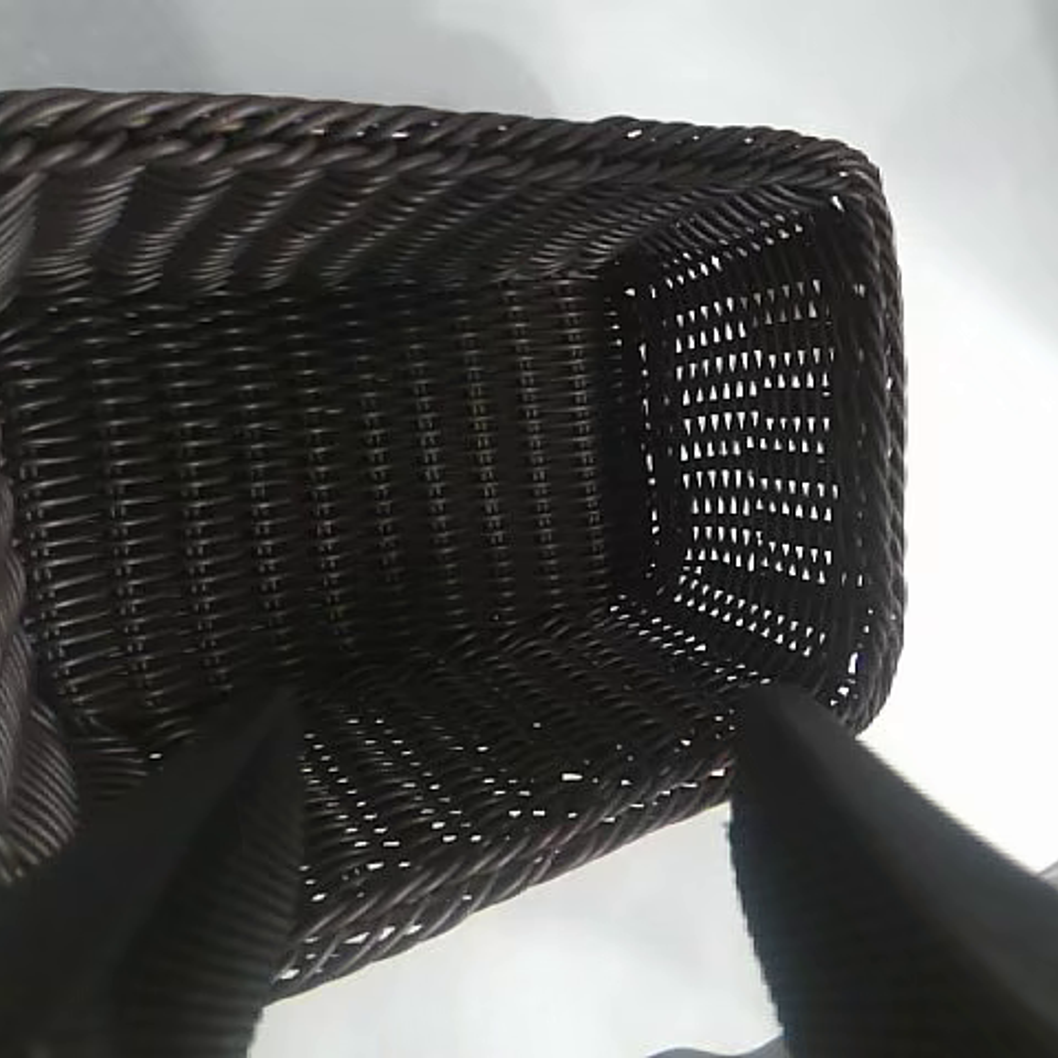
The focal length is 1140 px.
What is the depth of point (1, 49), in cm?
29.8
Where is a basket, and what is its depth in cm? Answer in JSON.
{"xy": [360, 486], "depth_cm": 35.8}
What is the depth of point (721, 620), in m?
0.406
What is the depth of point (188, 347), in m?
0.327
